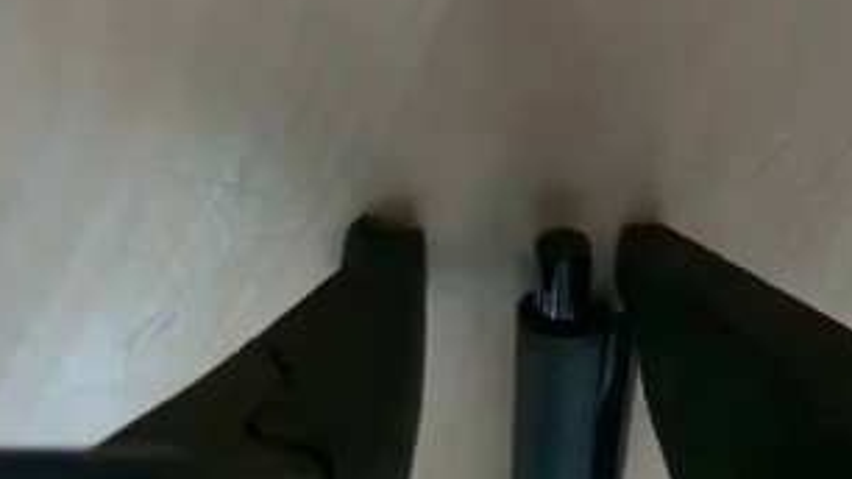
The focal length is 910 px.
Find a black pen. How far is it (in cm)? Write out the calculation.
Position in the image: (558, 433)
Endpoints: (517, 414), (622, 417)
Size in the image = sqrt((622 - 517)^2 + (417 - 414)^2) = 105 px
Real size ≈ 1.2 cm
Depth = focal length * real size / size in the image = 910 * 1.2 / 105 = 10.4 cm
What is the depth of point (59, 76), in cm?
9.1
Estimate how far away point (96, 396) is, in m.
0.110
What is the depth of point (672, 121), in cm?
9.0
